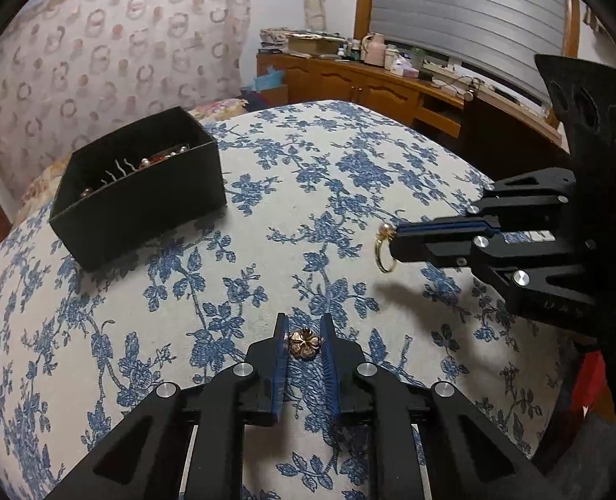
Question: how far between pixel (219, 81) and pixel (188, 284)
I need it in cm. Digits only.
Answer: 216.4

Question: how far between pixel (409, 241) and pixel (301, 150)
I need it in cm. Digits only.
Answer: 17.7

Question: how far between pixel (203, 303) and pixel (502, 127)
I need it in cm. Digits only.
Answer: 77.0

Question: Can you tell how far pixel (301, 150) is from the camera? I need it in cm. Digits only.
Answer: 25.5

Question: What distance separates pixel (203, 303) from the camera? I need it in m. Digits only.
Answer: 0.134

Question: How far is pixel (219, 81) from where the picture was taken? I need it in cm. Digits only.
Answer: 165.1

